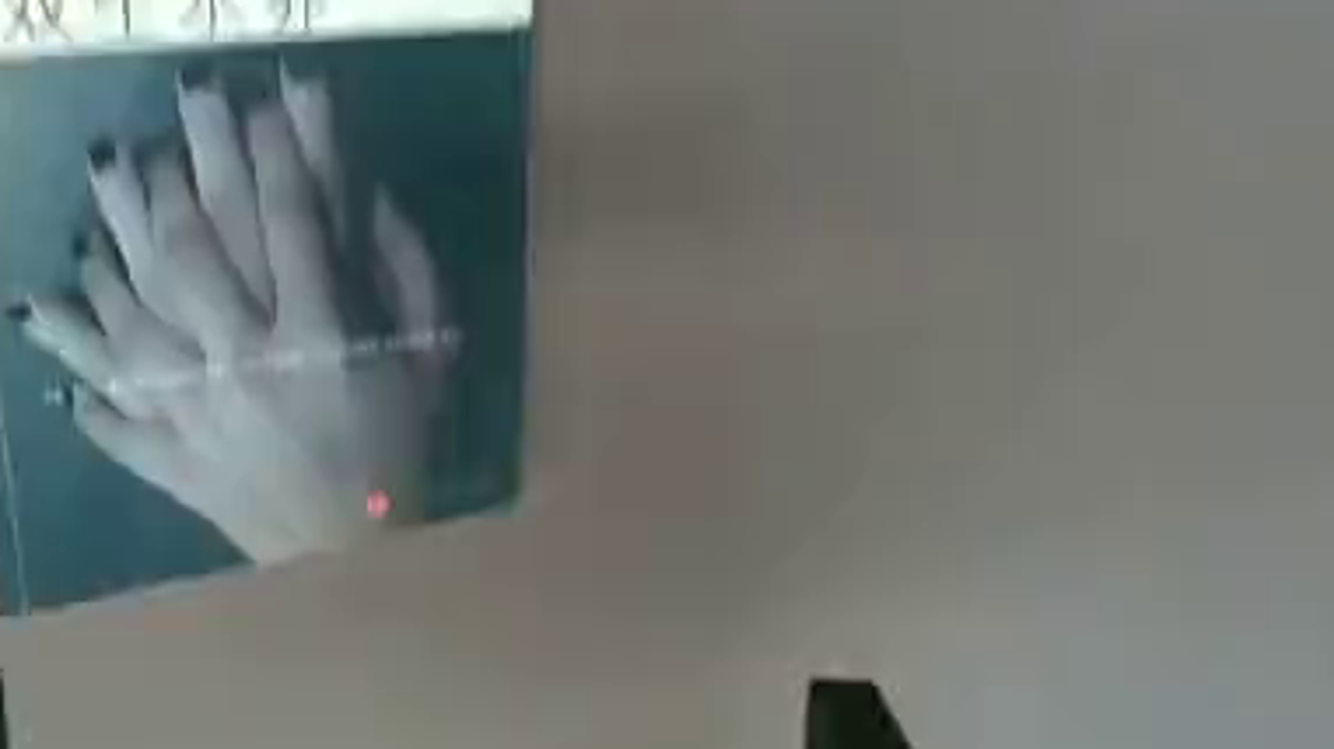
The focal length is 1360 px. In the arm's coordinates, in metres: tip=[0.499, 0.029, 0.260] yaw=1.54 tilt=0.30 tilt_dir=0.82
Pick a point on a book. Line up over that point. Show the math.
Book: pixel (225, 71)
Going straight down, the gripper lands at: (273, 171)
Gap right in the image ≈ -0.011 m
Gap up in the image ≈ 0.029 m
Image right, in the arm's axes = (cos(yaw), sin(yaw)) = (cos(1.54), sin(1.54)) = (0.031, 1.000)
Image up, in the arm's axes = (-sin(yaw), cos(yaw)) = (-1.000, 0.031)
Move = gap right * image right + gap up * image up = -0.011 * (0.031, 1.000) + 0.029 * (-1.000, 0.031) = (-0.029, -0.010) m
Target = tip + move = (0.499, 0.029) + (-0.029, -0.010) = (0.470, 0.019) m
Length of the move = sqrt((-0.029)^2 + (-0.010)^2) = 0.031 m
Lined up before moving (within 0.02 m)? 0.031 >= 0.02, so no
